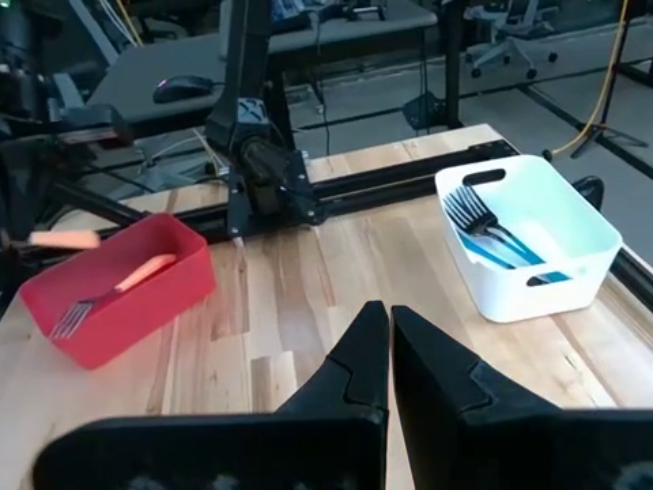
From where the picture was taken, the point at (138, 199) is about 0.770 metres away.
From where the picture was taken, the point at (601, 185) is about 0.558 metres away.
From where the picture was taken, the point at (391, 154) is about 0.757 metres away.
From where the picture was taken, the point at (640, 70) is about 2.942 metres away.
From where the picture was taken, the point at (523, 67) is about 3.306 metres away.
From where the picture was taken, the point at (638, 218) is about 1.787 metres away.
